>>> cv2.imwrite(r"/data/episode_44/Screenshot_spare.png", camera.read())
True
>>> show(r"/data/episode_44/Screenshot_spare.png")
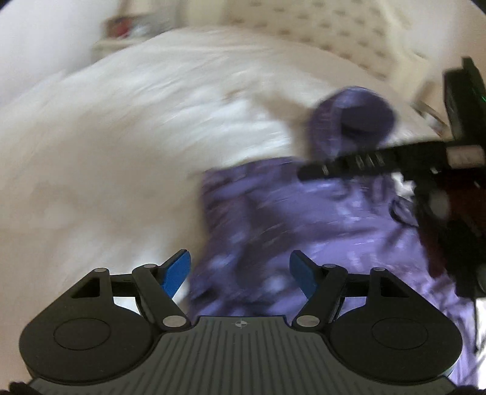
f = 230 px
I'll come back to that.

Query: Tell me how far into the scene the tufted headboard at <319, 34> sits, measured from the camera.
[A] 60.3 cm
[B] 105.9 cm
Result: B
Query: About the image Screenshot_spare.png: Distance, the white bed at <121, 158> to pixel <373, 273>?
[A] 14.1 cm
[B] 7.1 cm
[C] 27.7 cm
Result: C
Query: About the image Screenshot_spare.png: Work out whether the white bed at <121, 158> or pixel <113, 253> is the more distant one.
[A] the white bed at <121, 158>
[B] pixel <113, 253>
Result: A
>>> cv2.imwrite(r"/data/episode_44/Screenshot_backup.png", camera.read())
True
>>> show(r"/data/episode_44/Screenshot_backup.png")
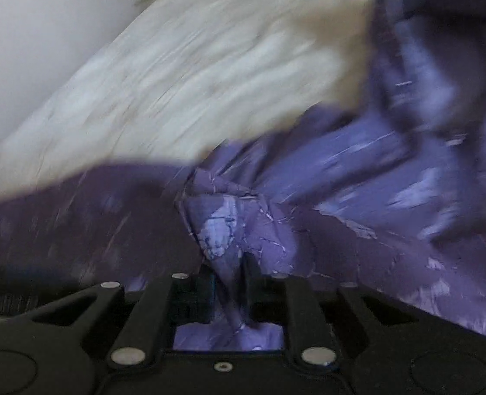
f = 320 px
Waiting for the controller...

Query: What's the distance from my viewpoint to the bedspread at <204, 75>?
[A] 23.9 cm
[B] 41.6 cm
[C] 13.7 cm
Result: B
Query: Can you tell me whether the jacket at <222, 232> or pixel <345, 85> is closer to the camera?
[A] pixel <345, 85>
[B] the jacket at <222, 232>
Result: B
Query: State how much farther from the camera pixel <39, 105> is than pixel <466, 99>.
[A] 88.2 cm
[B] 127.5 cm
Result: A
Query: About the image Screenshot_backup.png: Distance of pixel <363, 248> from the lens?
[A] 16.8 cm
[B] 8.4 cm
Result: A
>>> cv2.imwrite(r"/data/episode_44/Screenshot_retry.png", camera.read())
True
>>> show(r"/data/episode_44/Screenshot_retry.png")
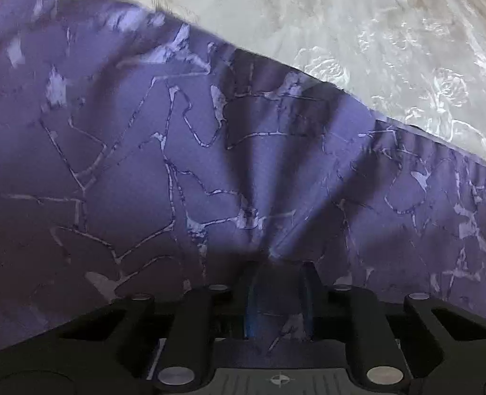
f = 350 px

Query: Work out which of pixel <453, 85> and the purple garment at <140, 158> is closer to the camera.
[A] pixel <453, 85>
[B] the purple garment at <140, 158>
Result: B
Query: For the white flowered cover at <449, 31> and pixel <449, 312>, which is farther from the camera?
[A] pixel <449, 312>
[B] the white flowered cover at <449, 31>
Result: B
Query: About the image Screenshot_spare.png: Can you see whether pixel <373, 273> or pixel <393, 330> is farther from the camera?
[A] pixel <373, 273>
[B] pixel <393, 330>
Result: A
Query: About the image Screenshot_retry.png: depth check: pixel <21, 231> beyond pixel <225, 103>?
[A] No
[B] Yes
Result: A
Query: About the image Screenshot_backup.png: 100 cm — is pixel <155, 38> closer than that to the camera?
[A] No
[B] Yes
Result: B
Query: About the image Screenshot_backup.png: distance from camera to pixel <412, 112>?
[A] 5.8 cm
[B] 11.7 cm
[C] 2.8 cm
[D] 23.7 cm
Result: D
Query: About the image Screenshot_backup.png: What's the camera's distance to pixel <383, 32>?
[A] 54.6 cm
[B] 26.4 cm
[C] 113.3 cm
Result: B
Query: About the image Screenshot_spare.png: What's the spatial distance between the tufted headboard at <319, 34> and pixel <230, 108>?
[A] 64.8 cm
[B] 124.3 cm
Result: B
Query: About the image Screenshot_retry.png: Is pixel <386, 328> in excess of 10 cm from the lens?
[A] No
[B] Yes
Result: A
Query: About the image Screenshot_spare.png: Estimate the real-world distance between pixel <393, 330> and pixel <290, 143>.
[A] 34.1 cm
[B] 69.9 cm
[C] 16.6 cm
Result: A
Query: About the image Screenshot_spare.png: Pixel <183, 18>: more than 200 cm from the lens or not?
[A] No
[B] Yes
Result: A
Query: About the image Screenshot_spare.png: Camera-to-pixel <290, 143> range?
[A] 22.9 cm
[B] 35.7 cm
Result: B
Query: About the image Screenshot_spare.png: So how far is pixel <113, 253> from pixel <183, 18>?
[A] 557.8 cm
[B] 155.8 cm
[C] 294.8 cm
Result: B
